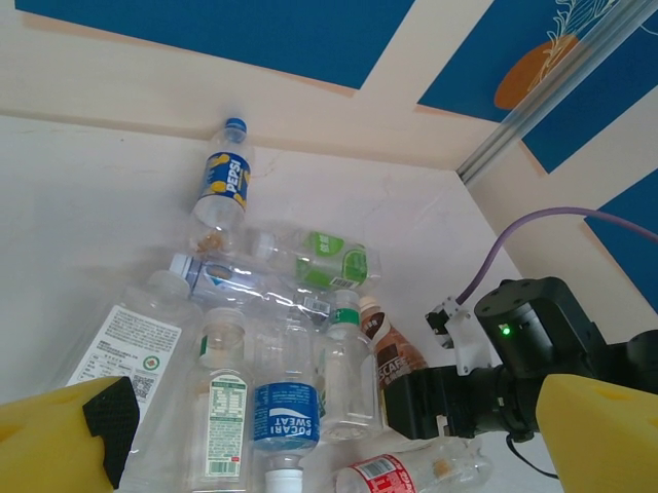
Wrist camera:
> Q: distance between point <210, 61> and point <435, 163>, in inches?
21.0
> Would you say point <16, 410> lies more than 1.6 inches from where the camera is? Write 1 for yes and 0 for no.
1
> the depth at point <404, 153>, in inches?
31.4
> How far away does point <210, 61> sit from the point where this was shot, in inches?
19.3
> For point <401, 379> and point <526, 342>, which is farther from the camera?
point <401, 379>
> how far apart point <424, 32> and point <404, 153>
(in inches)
10.3
